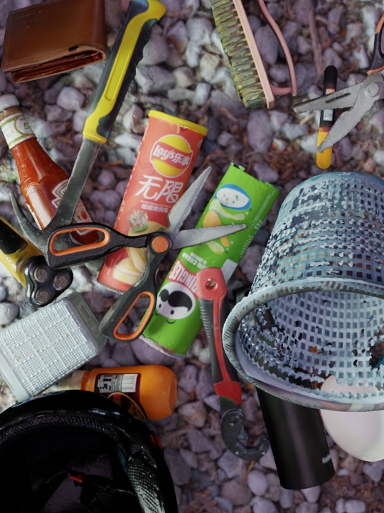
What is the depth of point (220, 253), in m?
0.745
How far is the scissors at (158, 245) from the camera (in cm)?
73.0
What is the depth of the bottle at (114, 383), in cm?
81.0
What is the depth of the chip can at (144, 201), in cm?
77.6
